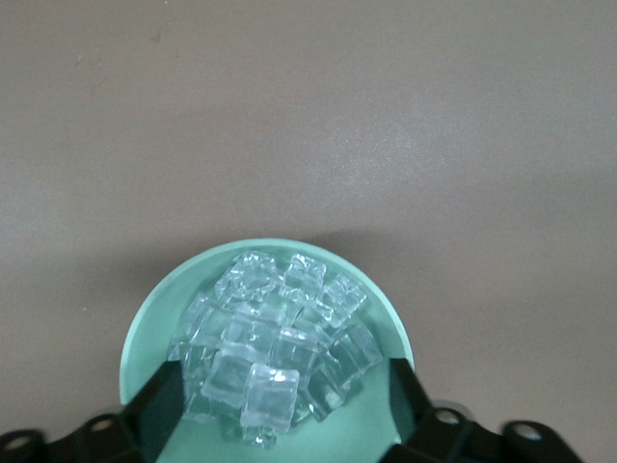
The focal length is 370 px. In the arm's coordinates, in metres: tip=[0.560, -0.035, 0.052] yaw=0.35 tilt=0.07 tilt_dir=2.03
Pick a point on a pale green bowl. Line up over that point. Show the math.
Pale green bowl: pixel (357, 434)
Spot straight below the gripper: (290, 343)
Offset right in the picture ~ 0.034 m
Offset up in the picture ~ -0.043 m
Picture right, in the arm's axes = (cos(yaw), sin(yaw)) = (cos(0.35), sin(0.35)) = (0.939, 0.343)
Picture up, in the arm's axes = (-sin(yaw), cos(yaw)) = (-0.343, 0.939)
Move = offset right * picture right + offset up * picture up = 0.034 * (0.939, 0.343) + (-0.043) * (-0.343, 0.939) = (0.047, -0.029) m
New position = tip + move = (0.560, -0.035) + (0.047, -0.029) = (0.607, -0.064) m
Length of the move = sqrt(0.047**2 + (-0.029)**2) = 0.055 m
Lined up to begin with (within 0.02 m)? 0.055 >= 0.02, so no
